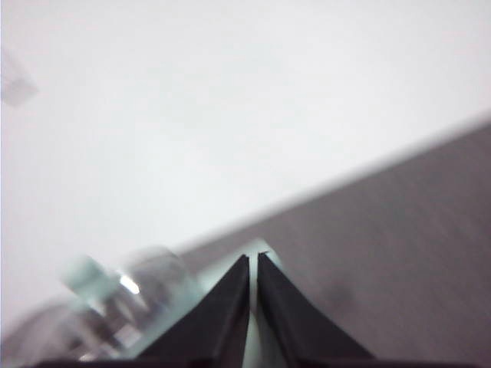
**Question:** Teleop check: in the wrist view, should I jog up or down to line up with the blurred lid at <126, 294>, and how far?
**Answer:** down by 149 millimeters

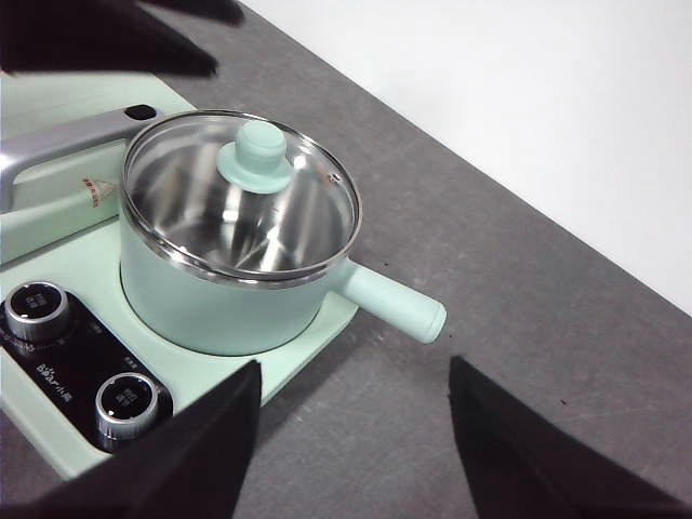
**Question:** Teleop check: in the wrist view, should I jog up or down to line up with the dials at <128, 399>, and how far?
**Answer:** down by 105 millimeters

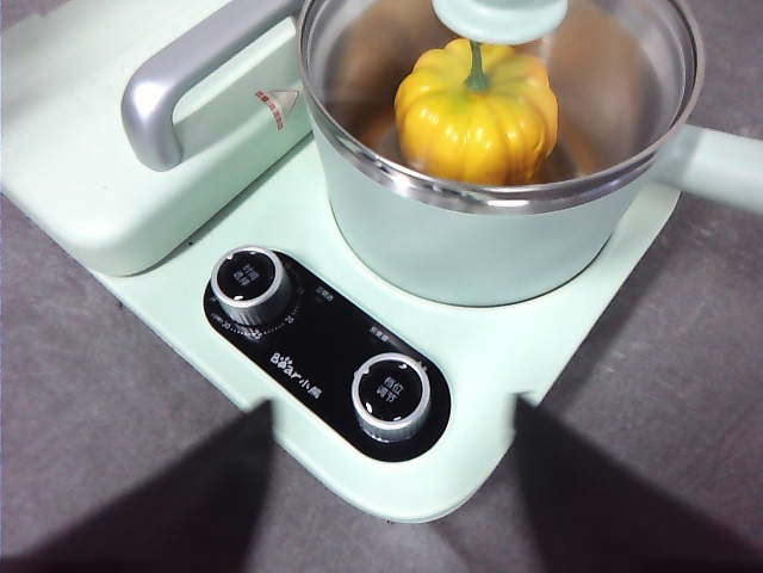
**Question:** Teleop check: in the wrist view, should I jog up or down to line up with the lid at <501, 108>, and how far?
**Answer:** up by 58 millimeters

